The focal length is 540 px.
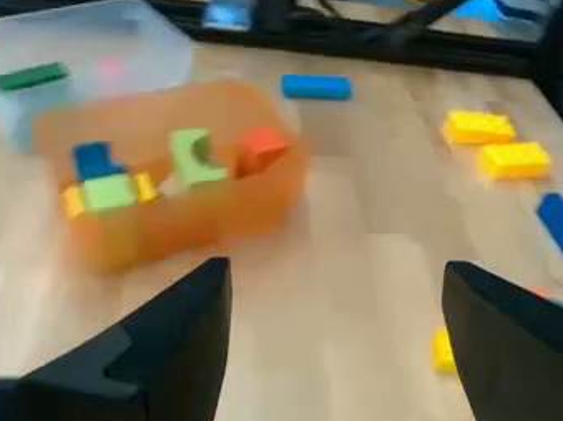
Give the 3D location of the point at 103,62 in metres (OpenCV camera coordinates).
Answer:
(-0.186, -0.155, 0.554)

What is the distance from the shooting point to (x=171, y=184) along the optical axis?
1.349 feet

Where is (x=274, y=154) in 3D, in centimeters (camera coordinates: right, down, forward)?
(-0.5, -4.3, 41.8)

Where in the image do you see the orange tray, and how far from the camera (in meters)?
[181, 188], 0.379 meters

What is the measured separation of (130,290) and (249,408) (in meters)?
0.119

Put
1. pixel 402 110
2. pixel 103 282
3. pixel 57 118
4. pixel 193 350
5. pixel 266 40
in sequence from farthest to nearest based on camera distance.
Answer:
pixel 266 40, pixel 402 110, pixel 57 118, pixel 103 282, pixel 193 350

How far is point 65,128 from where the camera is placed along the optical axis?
16.21 inches

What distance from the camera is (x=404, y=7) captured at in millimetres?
795

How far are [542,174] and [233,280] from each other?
1.144 ft

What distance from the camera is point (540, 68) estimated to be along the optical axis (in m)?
0.706

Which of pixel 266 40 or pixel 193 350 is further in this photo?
pixel 266 40

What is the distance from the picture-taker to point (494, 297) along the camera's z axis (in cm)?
8.7

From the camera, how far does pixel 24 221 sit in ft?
1.343

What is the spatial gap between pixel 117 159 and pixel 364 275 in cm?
22.7

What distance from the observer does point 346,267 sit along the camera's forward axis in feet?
1.393

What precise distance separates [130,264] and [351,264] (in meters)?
0.169

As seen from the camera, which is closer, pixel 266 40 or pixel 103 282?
pixel 103 282

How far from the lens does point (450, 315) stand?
0.104 m
